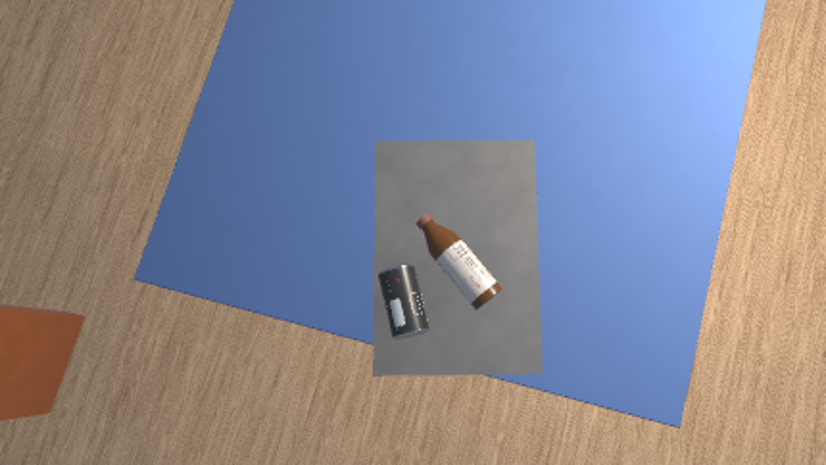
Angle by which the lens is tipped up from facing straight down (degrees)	14
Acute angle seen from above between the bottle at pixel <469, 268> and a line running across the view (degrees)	52
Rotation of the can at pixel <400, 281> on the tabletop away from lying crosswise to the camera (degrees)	77
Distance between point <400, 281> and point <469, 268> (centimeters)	12.2
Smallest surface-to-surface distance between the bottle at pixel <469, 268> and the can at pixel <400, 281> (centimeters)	3.6
